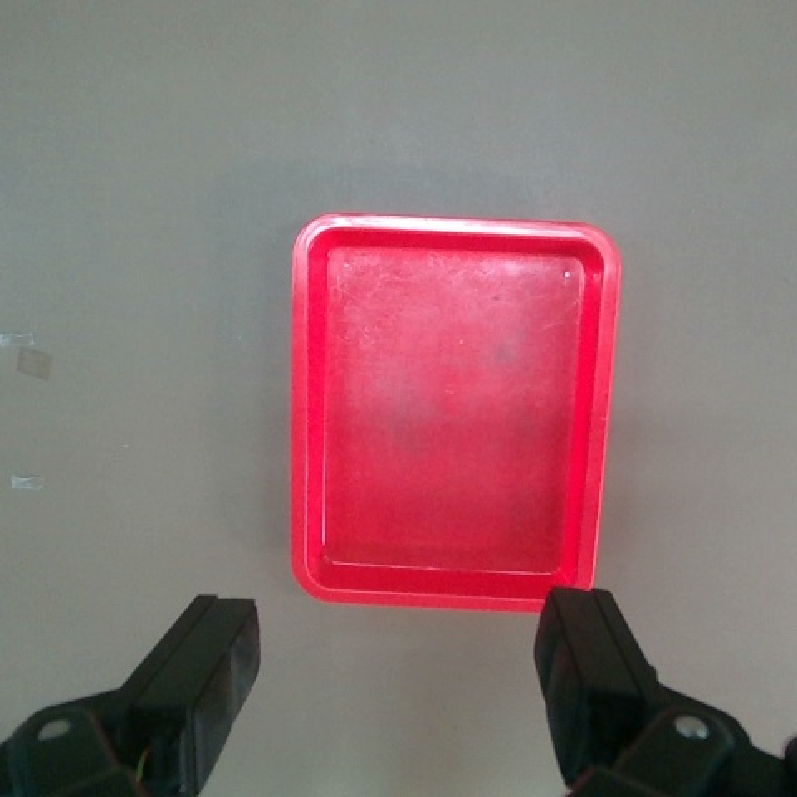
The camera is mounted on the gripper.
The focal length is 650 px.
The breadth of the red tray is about 10.4 inches.
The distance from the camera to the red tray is 21.9 inches.
